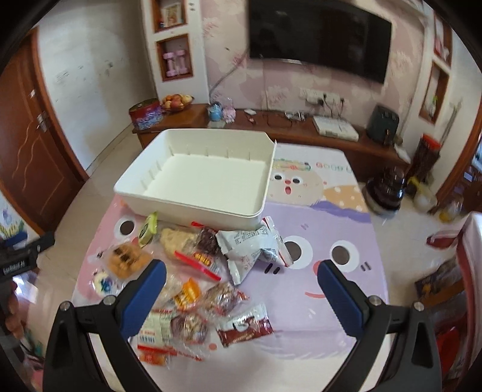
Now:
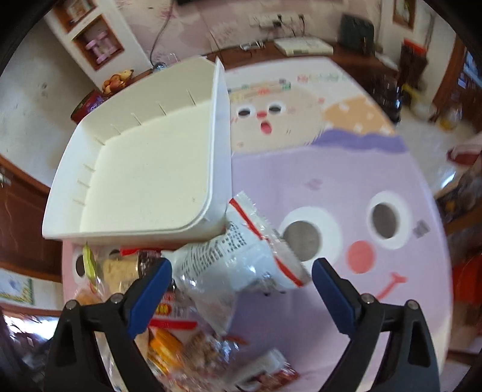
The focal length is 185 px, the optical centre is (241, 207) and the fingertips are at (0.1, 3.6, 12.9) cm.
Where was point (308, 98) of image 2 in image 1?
[317, 179]
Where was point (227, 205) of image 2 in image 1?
[261, 219]
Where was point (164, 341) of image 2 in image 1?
[192, 285]
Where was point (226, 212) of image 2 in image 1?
[260, 222]
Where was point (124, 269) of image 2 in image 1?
[183, 236]
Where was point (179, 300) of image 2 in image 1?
[215, 262]
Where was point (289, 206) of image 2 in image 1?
[288, 233]
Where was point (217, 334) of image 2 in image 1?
[234, 283]
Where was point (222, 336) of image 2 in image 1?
[236, 286]
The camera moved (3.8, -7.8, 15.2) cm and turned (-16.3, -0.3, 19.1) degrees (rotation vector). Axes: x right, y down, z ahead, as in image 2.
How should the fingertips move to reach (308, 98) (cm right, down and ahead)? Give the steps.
Match in image 1: (317, 179)
Lens distortion: too large to triangulate
Depth ≈ 23.3 cm
Right of the camera ≈ 10.2 cm
Down from the camera ≈ -16.6 cm
Offset = (right, down, depth) - fingertips = (10.2, -16.6, 23.3) - (0.1, 3.6, 12.9) = (10.1, -20.2, 10.4) cm
Between the fingers? no
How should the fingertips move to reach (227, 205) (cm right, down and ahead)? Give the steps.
Match in image 1: (261, 219)
Lens distortion: small
Corrected for the turn = (261, 219) rotated by (16.3, 0.3, -19.1) degrees = (257, 159)
Parallax in y = 159 - 205 = -46 px
Pixels from centre = 159 - 207 = -48 px
Depth = (focal length × move down - pixels from centre × move ahead) / parallax = (185 × (-7.8) - (-48) × 15.2) / (-46) = (-1443 - (-729.6)) / (-46) = -713.4 / (-46) = 15.5 cm
Right of the camera = (x - centre x) × depth / focal length = (227 - 241) × 15.5 / 185 = -1.2 cm
Down from the camera = (y - centre y) × depth / focal length = (205 - 207) × 15.5 / 185 = -0.2 cm
Offset = (right, down, depth) - fingertips = (-1.2, -0.2, 15.5) - (0.1, 3.6, 12.9) = (-1.3, -3.8, 2.6) cm
Between the fingers? no
